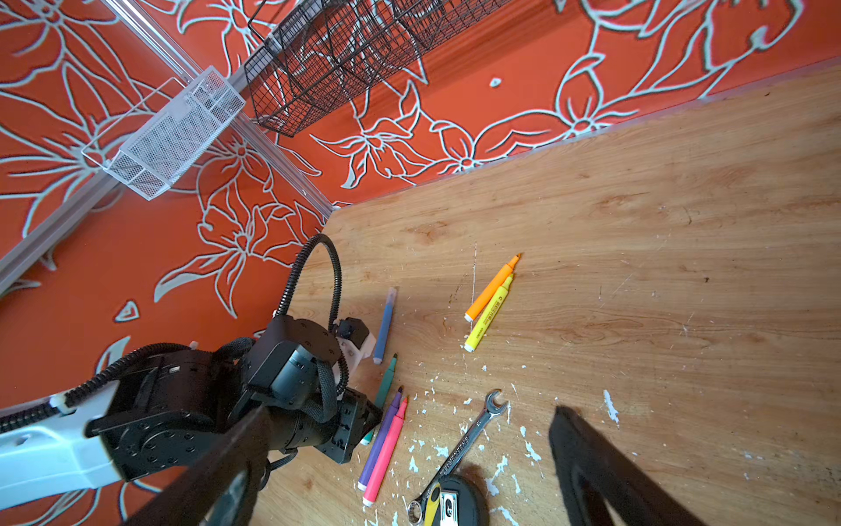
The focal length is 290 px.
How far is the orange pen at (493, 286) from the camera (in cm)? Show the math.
Actual size: about 12.5 cm
Edges: (467, 320), (520, 253)
Size in pixels = sqrt((520 - 467)^2 + (320 - 253)^2) = 85 px
Depth = focal length * actual size / size in pixels = 290 * 12.5 / 85 = 42.6 cm
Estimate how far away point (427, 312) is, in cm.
49.4
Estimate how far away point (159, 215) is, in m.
0.64
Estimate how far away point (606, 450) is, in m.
0.07
